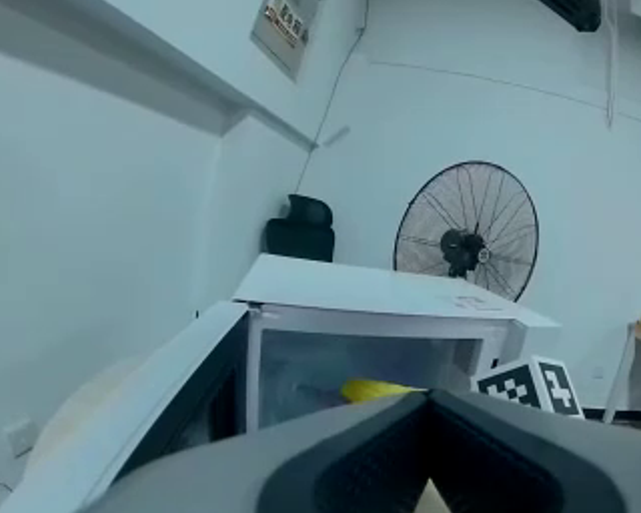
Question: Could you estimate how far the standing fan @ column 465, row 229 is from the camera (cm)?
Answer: Approximately 116.1 cm

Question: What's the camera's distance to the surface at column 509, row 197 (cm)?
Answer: Approximately 109.5 cm

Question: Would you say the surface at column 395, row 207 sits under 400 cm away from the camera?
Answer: Yep

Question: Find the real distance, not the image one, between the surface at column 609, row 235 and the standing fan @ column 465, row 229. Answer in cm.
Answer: Approximately 116.5 cm

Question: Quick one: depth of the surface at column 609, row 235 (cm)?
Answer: Approximately 130.2 cm

